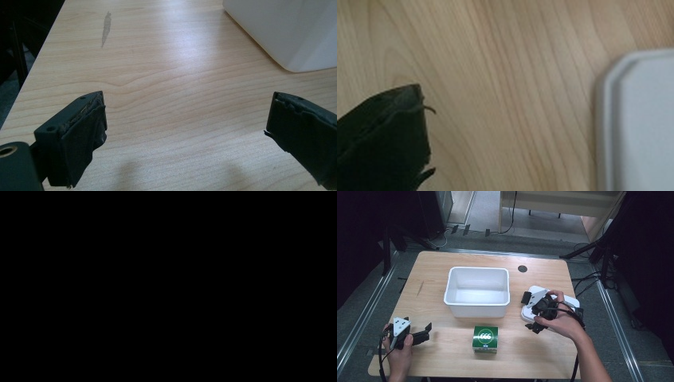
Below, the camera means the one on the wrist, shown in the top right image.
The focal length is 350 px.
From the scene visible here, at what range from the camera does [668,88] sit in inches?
7.34

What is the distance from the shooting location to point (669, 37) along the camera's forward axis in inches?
7.51

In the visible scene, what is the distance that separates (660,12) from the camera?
19.2cm

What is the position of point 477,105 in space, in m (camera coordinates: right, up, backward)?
(-0.014, -0.005, -0.193)

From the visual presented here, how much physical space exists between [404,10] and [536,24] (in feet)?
0.237

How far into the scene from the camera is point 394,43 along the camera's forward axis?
0.648ft

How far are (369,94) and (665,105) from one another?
161 mm

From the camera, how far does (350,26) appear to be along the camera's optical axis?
200mm

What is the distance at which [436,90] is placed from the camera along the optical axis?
0.639 ft

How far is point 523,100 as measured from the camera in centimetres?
19.2

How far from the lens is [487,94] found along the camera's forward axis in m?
0.193

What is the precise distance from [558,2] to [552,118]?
0.067m

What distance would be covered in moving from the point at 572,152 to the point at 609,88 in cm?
4.1

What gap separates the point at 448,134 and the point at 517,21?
0.072 meters

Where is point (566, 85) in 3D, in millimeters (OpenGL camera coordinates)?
(35, 6, -191)

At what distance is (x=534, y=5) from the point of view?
196mm

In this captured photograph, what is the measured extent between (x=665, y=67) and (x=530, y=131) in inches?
3.37

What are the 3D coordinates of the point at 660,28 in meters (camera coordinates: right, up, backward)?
(0.092, 0.040, -0.192)
